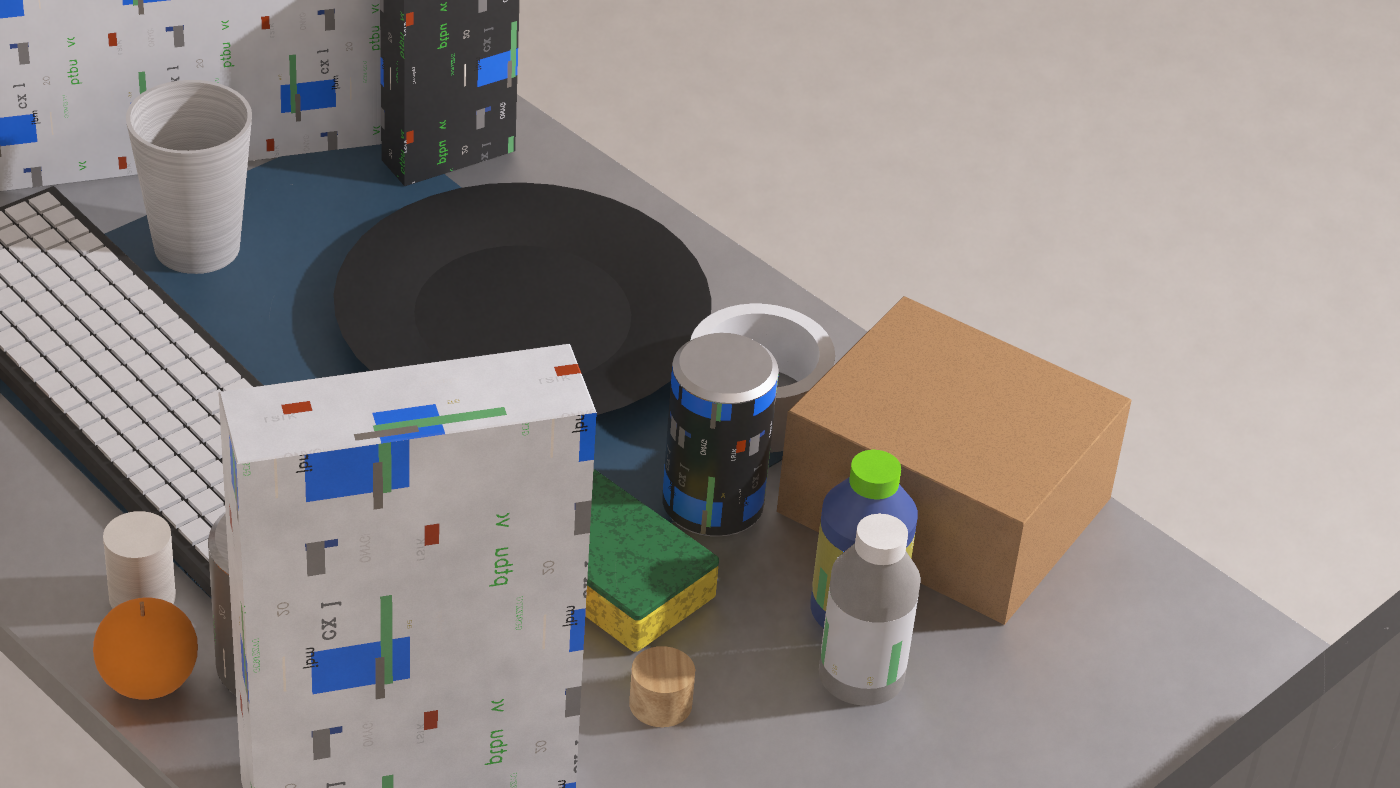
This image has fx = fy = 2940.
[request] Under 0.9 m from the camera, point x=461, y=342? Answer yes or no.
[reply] No
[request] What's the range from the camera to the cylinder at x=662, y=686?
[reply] Approximately 1.74 m
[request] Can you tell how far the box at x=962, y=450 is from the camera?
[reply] Approximately 1.83 m
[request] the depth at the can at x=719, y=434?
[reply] Approximately 1.82 m
